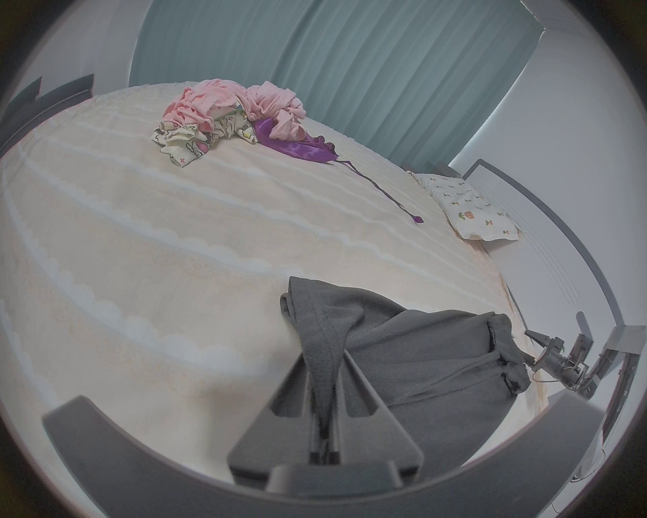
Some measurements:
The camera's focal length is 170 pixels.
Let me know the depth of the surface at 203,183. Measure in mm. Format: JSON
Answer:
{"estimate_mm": 176}
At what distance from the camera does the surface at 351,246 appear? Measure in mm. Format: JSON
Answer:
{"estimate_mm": 222}
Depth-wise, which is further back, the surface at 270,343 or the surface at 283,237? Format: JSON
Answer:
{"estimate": "surface at 283,237"}
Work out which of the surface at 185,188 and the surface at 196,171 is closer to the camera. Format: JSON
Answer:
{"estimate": "surface at 185,188"}
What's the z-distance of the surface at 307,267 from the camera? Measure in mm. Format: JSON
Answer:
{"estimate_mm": 166}
